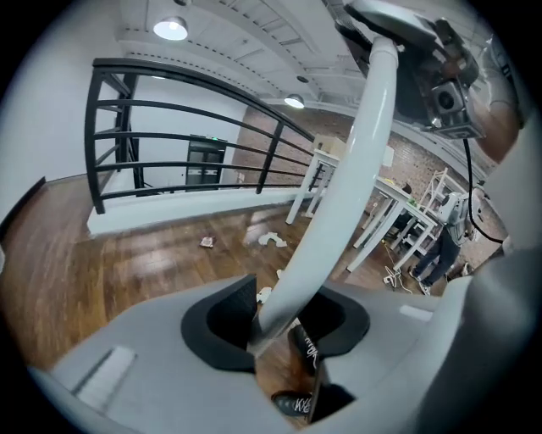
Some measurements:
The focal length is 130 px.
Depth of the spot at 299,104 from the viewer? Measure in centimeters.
274.8 cm
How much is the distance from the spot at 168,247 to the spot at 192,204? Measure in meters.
0.398 m
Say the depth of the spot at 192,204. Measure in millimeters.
933 mm
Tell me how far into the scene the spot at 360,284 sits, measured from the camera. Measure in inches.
34.7 in
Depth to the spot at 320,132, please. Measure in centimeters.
372.7 cm
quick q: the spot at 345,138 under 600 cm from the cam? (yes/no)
yes
